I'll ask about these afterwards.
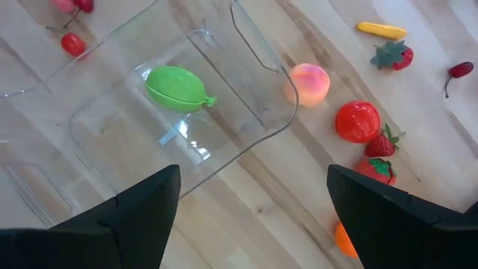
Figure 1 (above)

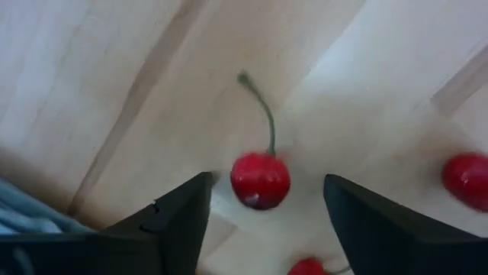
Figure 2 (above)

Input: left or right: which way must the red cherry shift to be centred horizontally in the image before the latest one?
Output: right
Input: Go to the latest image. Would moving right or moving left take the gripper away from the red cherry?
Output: left
